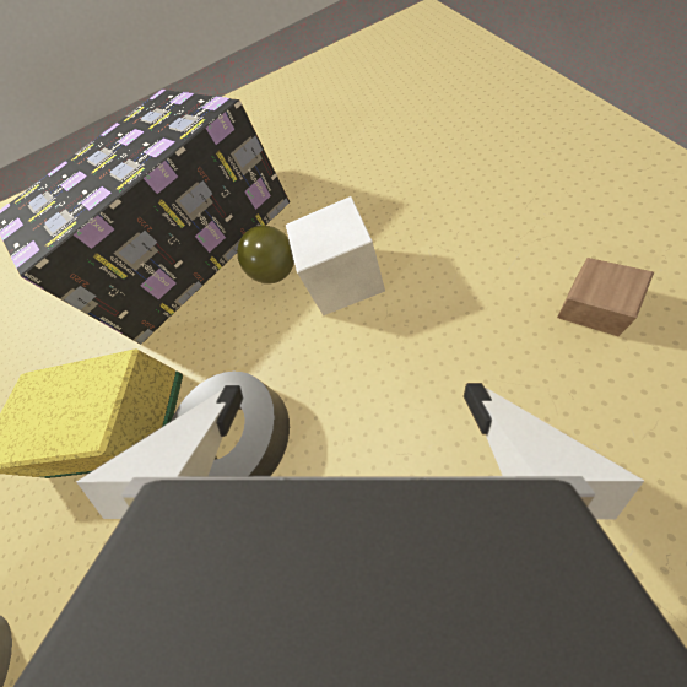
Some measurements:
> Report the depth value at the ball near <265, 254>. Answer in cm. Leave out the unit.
19.7
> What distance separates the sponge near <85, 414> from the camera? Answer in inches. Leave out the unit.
6.4
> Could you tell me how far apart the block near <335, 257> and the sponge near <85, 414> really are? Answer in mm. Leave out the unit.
159
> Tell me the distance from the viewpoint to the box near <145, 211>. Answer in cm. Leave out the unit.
19.8
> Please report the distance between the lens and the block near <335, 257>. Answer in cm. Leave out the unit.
16.3
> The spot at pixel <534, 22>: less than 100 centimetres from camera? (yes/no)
no
